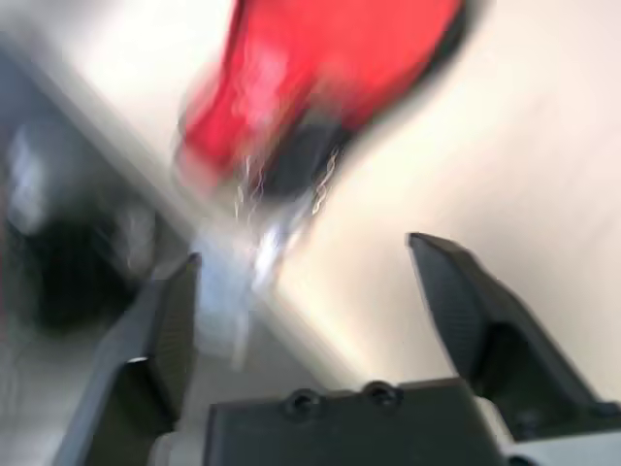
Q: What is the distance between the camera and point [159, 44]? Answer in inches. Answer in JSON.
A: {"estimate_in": 12.7}
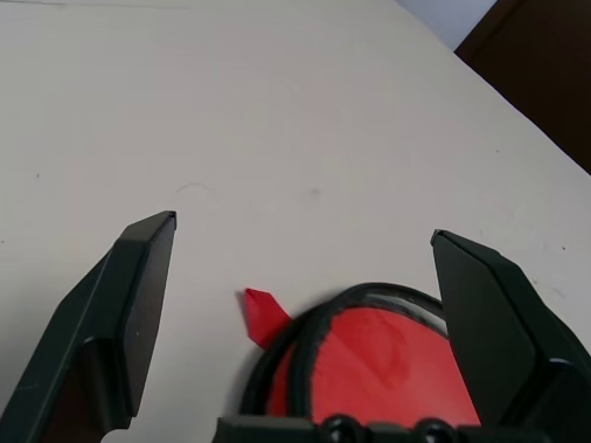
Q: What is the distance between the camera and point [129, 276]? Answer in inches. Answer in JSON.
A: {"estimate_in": 3.5}
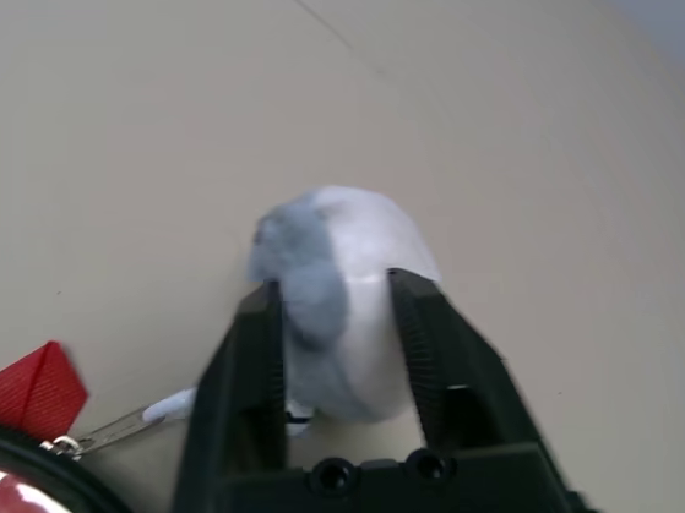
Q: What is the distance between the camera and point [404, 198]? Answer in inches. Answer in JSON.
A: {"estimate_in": 9.2}
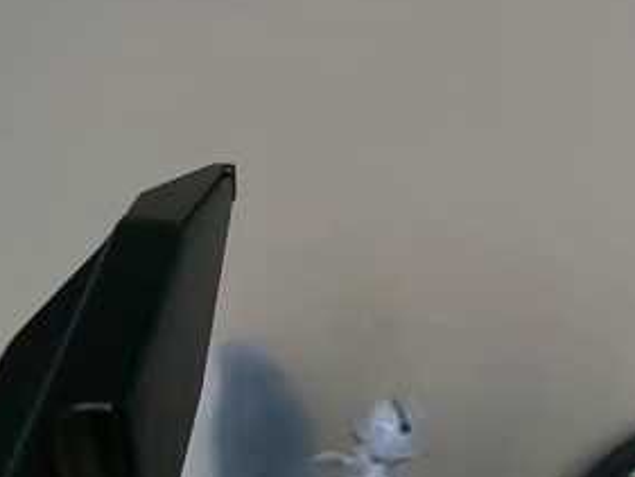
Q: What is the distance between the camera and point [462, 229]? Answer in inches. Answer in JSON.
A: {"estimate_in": 12.8}
